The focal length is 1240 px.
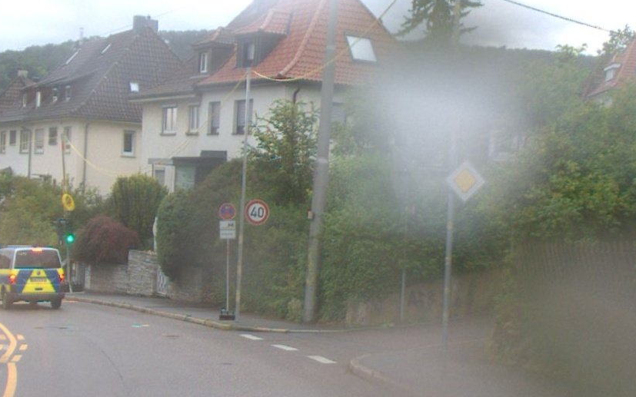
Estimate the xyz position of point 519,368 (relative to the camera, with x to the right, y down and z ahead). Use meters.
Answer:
(2.96, 2.38, 18.09)

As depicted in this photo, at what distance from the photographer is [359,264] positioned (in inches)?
1153

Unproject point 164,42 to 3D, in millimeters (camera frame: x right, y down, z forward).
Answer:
(-9131, -8847, 74737)

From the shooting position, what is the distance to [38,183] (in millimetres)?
64393

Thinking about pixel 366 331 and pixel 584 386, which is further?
pixel 366 331

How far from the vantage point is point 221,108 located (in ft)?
176

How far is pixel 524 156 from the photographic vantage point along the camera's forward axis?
23.0 meters

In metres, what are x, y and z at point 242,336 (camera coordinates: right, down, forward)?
(-1.65, 2.87, 26.95)

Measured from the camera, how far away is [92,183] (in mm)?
70105

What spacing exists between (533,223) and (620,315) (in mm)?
5034

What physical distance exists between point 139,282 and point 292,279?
15150 millimetres

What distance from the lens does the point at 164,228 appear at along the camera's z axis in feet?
141

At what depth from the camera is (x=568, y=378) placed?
1672cm

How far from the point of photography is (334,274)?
30.6 meters

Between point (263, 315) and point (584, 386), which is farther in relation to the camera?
point (263, 315)

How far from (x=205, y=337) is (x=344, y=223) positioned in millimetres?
4928

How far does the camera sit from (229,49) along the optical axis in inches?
2272

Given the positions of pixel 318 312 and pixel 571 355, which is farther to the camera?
pixel 318 312

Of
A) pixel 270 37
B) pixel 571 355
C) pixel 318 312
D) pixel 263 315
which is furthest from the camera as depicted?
pixel 270 37

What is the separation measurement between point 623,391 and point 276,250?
70.3 ft

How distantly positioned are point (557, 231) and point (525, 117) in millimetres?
2718

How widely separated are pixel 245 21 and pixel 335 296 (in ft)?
101

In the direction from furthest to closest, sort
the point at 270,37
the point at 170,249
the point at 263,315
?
1. the point at 270,37
2. the point at 170,249
3. the point at 263,315
